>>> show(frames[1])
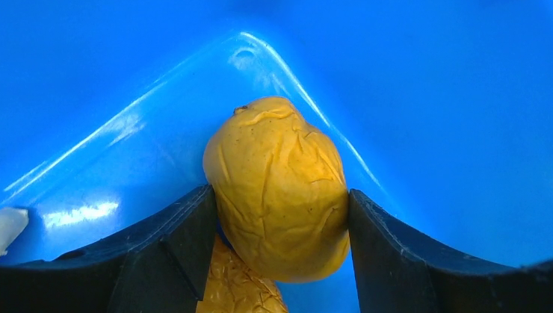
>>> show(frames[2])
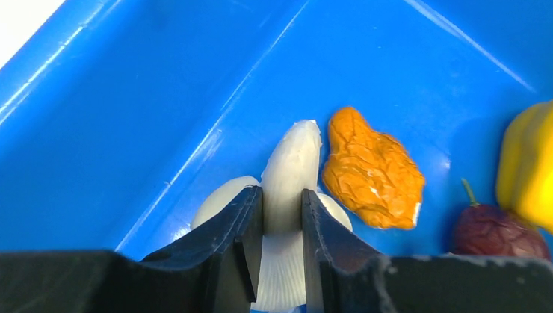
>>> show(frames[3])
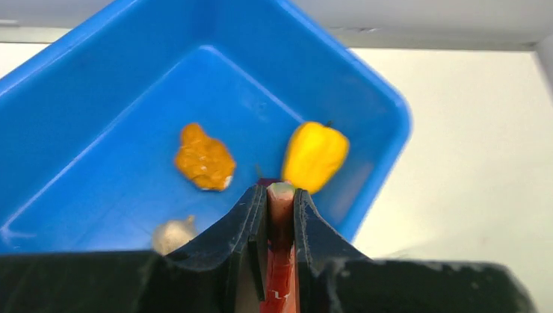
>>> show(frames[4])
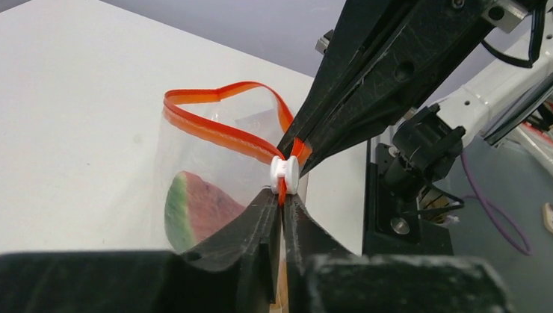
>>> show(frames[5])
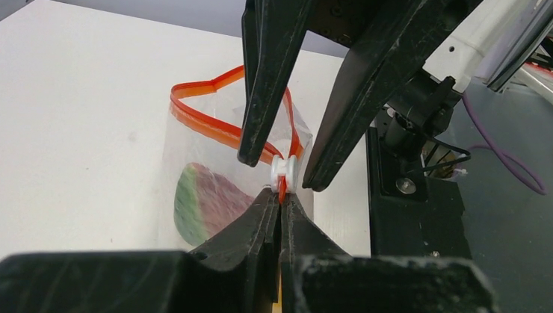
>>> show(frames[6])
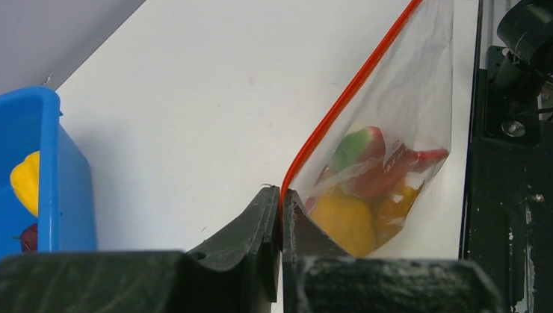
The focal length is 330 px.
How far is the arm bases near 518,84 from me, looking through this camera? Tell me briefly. 43.2 cm, roughly.
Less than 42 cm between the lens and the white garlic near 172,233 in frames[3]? Yes
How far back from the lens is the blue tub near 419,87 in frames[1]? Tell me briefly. Estimated at 14.6 cm.
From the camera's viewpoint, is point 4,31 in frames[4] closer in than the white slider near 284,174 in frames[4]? No
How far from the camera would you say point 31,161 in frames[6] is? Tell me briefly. Maybe 42.2 cm.
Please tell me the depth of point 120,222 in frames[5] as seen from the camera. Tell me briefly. Close to 38.8 cm.
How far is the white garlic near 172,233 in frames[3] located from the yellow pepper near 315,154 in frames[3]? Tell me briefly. Approximately 17.9 cm.
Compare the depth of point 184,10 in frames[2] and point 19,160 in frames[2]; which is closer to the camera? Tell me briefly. I'd say point 19,160 in frames[2].
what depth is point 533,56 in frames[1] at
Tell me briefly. About 10.5 cm.
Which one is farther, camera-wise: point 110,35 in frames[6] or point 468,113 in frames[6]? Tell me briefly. Point 110,35 in frames[6] is the more distant one.
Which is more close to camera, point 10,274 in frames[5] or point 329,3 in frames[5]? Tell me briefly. Going with point 10,274 in frames[5].
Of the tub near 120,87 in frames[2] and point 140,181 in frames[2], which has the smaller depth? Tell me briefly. Going with the tub near 120,87 in frames[2].
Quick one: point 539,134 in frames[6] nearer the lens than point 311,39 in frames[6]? Yes
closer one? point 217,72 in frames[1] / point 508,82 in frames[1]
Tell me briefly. Looks like point 508,82 in frames[1].
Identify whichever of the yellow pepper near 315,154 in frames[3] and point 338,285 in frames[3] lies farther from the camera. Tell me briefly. I'd go with the yellow pepper near 315,154 in frames[3].
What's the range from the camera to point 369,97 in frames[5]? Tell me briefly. I'd say 11.5 cm.
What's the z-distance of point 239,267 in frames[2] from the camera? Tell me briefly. Estimated at 8.3 cm.
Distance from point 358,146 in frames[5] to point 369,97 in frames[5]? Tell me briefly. My estimate is 42.1 cm.
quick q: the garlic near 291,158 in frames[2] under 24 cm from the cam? Yes
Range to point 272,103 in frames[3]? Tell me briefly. 45.4 cm from the camera.
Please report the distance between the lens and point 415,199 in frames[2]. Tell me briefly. 21.0 cm.
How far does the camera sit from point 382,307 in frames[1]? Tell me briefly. I'd estimate 8.7 cm.
